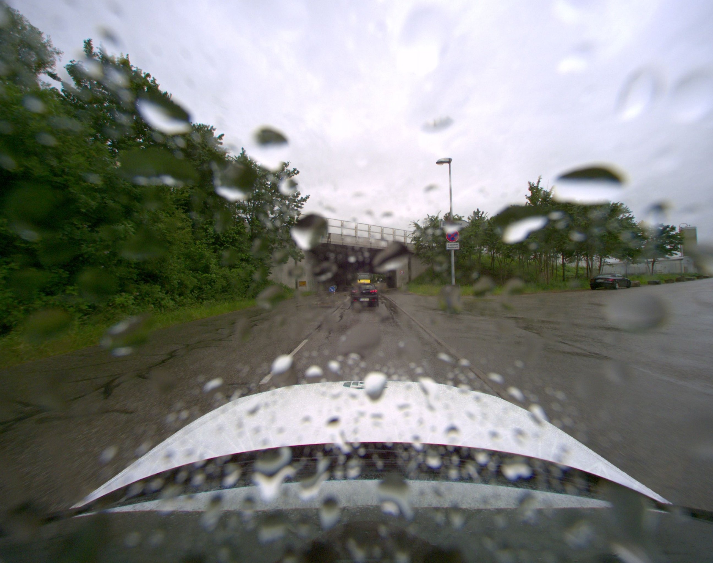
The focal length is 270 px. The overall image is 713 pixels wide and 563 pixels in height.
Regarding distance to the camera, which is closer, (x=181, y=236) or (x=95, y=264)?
(x=95, y=264)

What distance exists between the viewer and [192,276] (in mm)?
13909

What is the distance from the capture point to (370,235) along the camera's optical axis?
43269 millimetres

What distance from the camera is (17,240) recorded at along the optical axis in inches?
285

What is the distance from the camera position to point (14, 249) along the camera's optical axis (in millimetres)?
6916

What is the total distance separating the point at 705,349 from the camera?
537 cm

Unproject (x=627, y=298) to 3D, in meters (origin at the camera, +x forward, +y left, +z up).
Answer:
(14.27, -14.25, -1.00)

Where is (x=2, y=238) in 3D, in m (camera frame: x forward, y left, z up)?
(6.59, 8.87, 1.01)

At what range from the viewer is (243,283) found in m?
19.4

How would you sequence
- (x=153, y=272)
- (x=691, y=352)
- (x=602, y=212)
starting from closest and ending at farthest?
(x=691, y=352) < (x=153, y=272) < (x=602, y=212)

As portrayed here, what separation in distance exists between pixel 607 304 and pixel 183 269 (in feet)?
70.0

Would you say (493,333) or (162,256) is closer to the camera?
(493,333)

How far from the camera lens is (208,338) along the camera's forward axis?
7558 mm

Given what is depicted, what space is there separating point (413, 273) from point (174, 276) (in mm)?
41542

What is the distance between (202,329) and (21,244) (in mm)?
4614

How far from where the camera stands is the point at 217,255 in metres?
18.1

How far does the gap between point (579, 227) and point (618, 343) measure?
34.2 meters

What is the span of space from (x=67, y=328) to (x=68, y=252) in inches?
110

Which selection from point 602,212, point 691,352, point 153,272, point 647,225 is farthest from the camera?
point 647,225

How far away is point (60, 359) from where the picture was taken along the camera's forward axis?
5.70 m

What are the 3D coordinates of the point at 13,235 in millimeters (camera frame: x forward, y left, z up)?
(6439, 8396, 1051)

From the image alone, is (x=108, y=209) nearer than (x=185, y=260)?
Yes

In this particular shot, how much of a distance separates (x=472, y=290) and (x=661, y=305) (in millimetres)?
12844
